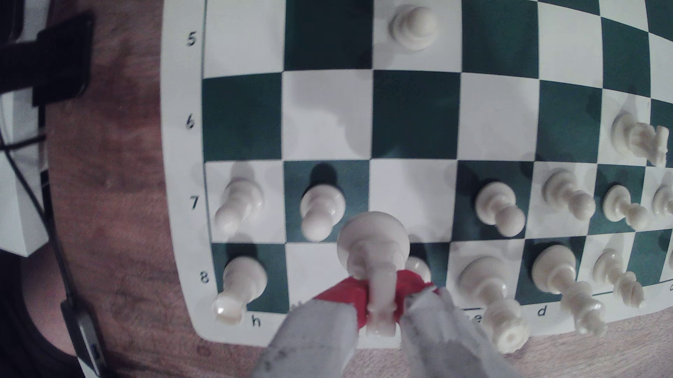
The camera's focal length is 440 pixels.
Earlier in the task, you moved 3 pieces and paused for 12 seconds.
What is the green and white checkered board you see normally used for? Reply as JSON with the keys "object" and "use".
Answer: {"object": "checkered board", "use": "playing chess"}
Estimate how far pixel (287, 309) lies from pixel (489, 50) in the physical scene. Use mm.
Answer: 149 millimetres
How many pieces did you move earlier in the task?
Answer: 3 pieces
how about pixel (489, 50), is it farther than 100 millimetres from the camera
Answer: Yep
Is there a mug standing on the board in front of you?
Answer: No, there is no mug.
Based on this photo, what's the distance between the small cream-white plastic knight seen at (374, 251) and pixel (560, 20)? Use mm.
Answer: 134 millimetres
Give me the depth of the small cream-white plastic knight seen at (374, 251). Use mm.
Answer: 114 millimetres
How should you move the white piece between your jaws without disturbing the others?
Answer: Grip it gently but firmly, lift it clear of the neighbouring pieces, and lower it upright onto a free square.
